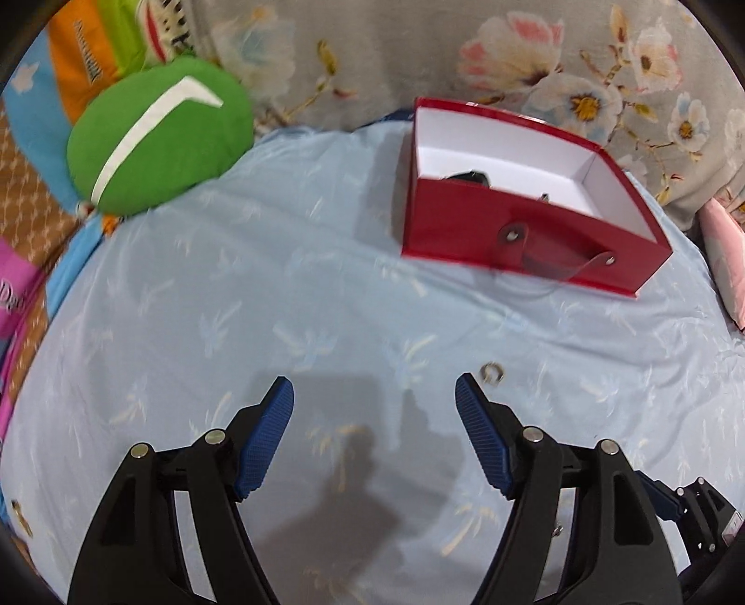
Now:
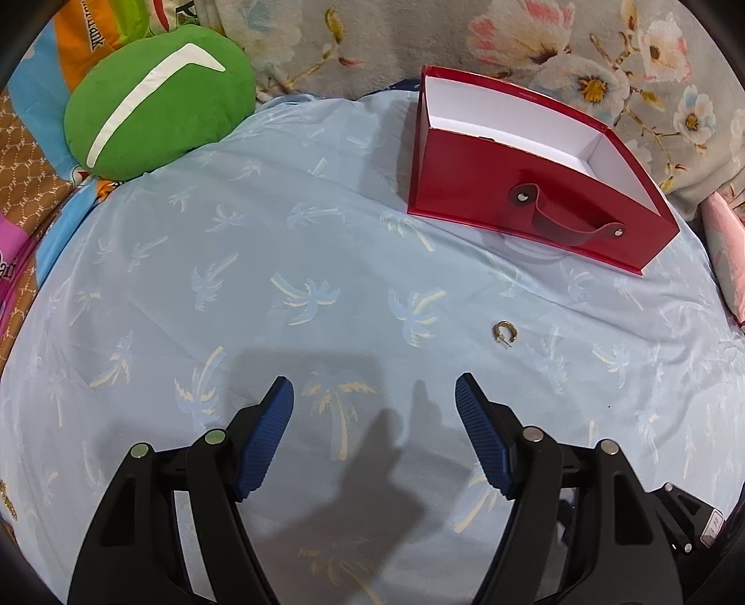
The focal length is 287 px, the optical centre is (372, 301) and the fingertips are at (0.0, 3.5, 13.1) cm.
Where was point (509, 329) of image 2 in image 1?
[496, 369]
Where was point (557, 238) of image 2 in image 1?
[548, 273]
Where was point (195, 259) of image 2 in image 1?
[201, 306]
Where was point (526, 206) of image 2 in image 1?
[516, 244]
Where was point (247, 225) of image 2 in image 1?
[249, 271]
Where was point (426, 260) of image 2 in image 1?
[417, 306]
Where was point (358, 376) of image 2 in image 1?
[354, 419]
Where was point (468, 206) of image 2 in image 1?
[460, 245]
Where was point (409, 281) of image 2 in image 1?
[401, 327]
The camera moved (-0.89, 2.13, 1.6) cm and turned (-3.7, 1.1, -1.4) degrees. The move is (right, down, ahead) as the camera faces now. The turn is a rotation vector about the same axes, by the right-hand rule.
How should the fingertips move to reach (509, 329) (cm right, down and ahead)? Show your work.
Same point in image 1: (496, 369)
Lens distortion: small
With the camera's turn undone = (496, 369) rotated by (3.7, -1.1, 1.4) degrees = (486, 352)
Disparity in x = 486 - 509 = -23 px
Pixels from centre = 486 - 372 = 114 px
Depth = (focal length * move right - pixels from centre * move ahead) / disparity = (287 * (-0.89) - 114 * 1.6) / (-23) = (-255.43 - 182.4) / (-23) = -437.83 / (-23) = 19.0 cm
Right of the camera: about 9.9 cm
Down from the camera: about 2.0 cm
Offset = (right, down, depth) - fingertips = (9.9, 2.0, 19.0) - (0.0, 3.5, 13.1) = (9.9, -1.5, 5.9) cm
Would closing now pinch that exact spot? no
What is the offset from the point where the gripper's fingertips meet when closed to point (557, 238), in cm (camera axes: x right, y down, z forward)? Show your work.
Same point in image 1: (548, 273)
Lens distortion: too large to triangulate
Depth by eye: about 21.5 cm
Right of the camera: about 16.6 cm
Down from the camera: about -5.7 cm
Offset = (right, down, depth) - fingertips = (16.6, -5.7, 21.5) - (0.0, 3.5, 13.1) = (16.6, -9.2, 8.4) cm
Would closing now pinch that exact spot? no
